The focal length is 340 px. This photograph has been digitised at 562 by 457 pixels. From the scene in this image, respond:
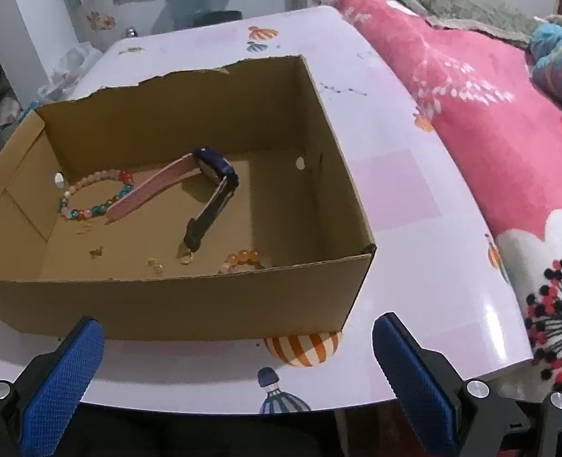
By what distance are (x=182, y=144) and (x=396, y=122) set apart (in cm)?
25.3

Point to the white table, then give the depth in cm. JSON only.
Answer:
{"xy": [438, 251], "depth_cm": 27.2}

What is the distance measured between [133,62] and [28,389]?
2.243 ft

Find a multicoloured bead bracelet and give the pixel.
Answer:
(92, 197)

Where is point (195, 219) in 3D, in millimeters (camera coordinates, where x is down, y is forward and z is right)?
(-8, 289, -75)

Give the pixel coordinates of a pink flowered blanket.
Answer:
[558,197]

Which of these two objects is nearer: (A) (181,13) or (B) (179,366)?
(B) (179,366)

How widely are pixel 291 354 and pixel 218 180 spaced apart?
0.178 m

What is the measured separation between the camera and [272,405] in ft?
0.705

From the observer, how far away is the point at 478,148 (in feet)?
1.067

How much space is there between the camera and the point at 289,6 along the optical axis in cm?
180.3

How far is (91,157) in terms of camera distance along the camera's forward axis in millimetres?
343

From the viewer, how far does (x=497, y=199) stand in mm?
288

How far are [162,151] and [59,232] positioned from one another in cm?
15.0

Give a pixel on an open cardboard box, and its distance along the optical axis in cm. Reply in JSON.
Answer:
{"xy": [144, 306], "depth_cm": 18.1}

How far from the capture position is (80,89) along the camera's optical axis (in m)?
0.531

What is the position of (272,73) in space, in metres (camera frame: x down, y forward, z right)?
(-0.148, 0.297, -0.005)

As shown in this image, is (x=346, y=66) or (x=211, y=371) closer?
(x=211, y=371)

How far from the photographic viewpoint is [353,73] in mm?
464

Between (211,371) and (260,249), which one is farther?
(260,249)

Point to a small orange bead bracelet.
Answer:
[245, 260]

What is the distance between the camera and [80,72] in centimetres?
136.7
